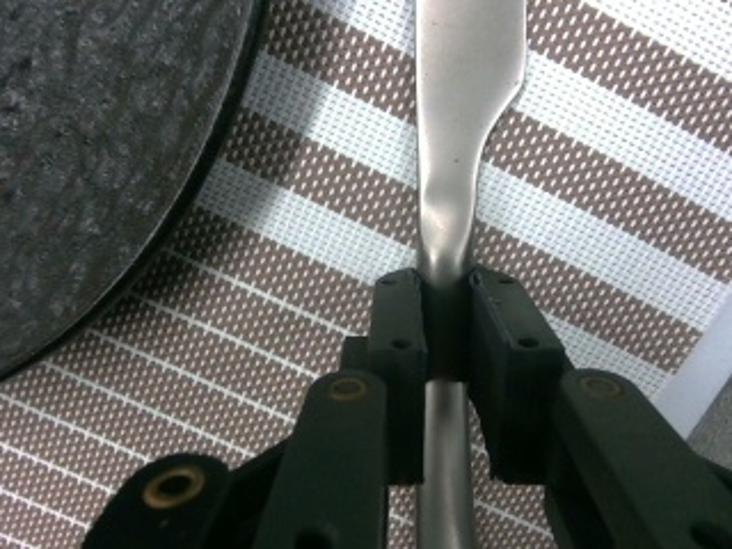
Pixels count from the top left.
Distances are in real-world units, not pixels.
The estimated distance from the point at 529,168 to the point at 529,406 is 5 centimeters.
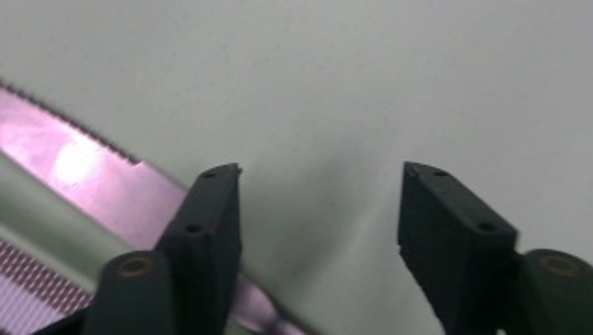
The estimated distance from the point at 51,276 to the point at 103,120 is 5 centimeters.
